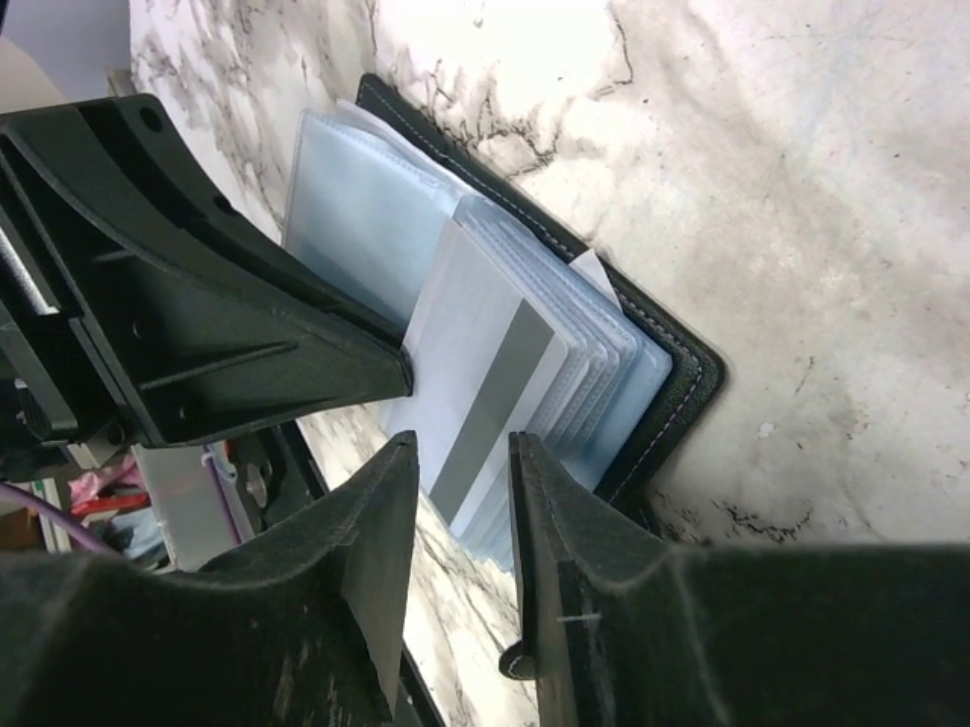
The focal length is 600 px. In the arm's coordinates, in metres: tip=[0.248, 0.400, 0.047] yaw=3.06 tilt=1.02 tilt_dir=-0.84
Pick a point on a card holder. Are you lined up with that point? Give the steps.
Card holder: at (694, 379)
Going straight down, the gripper lands at: (510, 431)
Gap right in the picture ≈ 0.044 m
Gap up in the picture ≈ 0.021 m
Picture right, in the arm's axes = (cos(yaw), sin(yaw)) = (cos(3.06), sin(3.06)) = (-0.997, 0.082)
Picture up, in the arm's axes = (-sin(yaw), cos(yaw)) = (-0.082, -0.997)
Move = gap right × picture right + gap up × picture up = 0.044 × (-0.997, 0.082) + 0.021 × (-0.082, -0.997) = (-0.046, -0.017) m
New position = tip + move = (0.248, 0.400) + (-0.046, -0.017) = (0.202, 0.383) m
Length of the move = √((-0.046)² + (-0.017)²) = 0.049 m
Lined up (within 0.02 m)? 0.049 ≥ 0.02, so no
